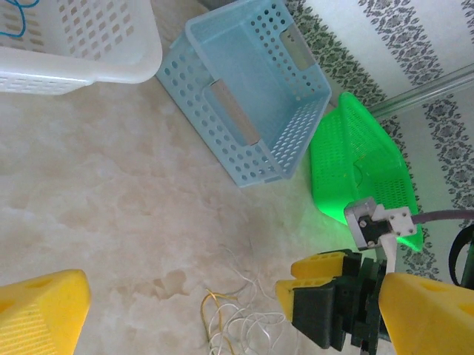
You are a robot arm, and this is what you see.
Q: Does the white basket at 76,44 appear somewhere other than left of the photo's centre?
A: no
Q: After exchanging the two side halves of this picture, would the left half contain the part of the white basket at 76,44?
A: no
